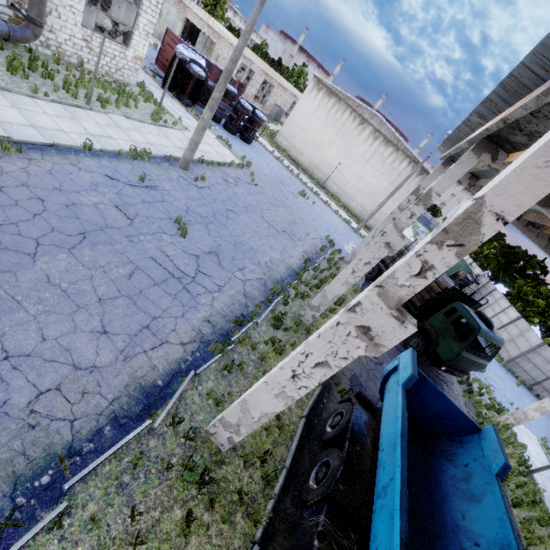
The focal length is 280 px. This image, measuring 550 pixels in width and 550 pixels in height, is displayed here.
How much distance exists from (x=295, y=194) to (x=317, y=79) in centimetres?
1540

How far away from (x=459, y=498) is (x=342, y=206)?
92.2ft

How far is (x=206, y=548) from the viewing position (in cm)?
468

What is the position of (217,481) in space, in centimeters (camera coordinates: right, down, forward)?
(-113, 410, 545)

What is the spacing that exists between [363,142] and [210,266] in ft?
86.5

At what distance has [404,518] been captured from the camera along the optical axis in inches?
149

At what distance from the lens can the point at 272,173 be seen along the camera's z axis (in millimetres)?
23734

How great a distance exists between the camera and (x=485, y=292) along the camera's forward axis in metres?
37.6

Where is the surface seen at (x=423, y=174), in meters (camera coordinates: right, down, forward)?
(14.97, -10.11, 27.77)

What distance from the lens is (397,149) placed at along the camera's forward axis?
28016 millimetres

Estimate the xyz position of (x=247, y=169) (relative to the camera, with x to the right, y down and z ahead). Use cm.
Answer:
(-205, -771, 2014)

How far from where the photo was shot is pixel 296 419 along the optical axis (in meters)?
7.59

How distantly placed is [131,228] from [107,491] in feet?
22.8

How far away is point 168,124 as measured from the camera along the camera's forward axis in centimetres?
1706

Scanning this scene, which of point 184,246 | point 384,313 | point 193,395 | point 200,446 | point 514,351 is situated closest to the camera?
point 384,313

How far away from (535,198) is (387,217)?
13.2 metres

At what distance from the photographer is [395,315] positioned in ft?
11.6

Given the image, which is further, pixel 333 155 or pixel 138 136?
pixel 333 155

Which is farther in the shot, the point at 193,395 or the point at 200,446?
the point at 193,395

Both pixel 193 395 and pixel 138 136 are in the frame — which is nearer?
pixel 193 395

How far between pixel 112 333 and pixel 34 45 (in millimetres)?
16206

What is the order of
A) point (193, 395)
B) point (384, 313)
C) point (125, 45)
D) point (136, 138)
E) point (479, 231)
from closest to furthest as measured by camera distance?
point (479, 231)
point (384, 313)
point (193, 395)
point (136, 138)
point (125, 45)

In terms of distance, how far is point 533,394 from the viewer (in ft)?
81.7
